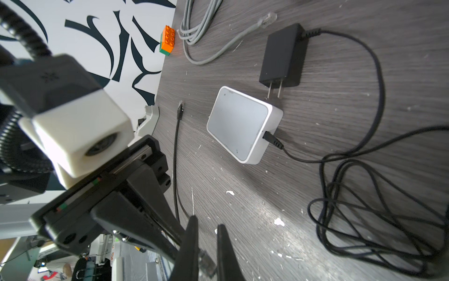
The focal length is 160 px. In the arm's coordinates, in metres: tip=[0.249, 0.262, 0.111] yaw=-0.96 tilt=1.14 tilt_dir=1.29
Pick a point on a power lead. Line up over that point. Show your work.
Power lead: at (273, 141)
Spot straight below the gripper: (295, 218)
Error right in the image ≈ -0.003 m
Error up in the image ≈ 0.071 m
Image right, in the arm's axes = (cos(yaw), sin(yaw)) = (cos(-0.96), sin(-0.96)) = (0.574, -0.819)
Image up, in the arm's axes = (-sin(yaw), cos(yaw)) = (0.819, 0.574)
Move = error right × image right + error up × image up = -0.003 × (0.574, -0.819) + 0.071 × (0.819, 0.574) = (0.056, 0.043) m
New position = tip + move = (0.249, 0.262) + (0.056, 0.043) = (0.305, 0.305) m
Length of the move = √(0.056² + 0.043²) = 0.071 m
Lined up before moving (within 0.02 m)? 0.071 ≥ 0.02, so no
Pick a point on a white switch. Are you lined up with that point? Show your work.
White switch: at (242, 126)
Spot straight below the gripper: (295, 218)
Error right in the image ≈ -0.034 m
Error up in the image ≈ 0.094 m
Image right, in the arm's axes = (cos(yaw), sin(yaw)) = (cos(-0.96), sin(-0.96)) = (0.574, -0.819)
Image up, in the arm's axes = (-sin(yaw), cos(yaw)) = (0.819, 0.574)
Move = error right × image right + error up × image up = -0.034 × (0.574, -0.819) + 0.094 × (0.819, 0.574) = (0.057, 0.082) m
New position = tip + move = (0.249, 0.262) + (0.057, 0.082) = (0.306, 0.344) m
Length of the move = √(0.057² + 0.082²) = 0.100 m
Lined up (within 0.02 m)? 0.100 ≥ 0.02, so no
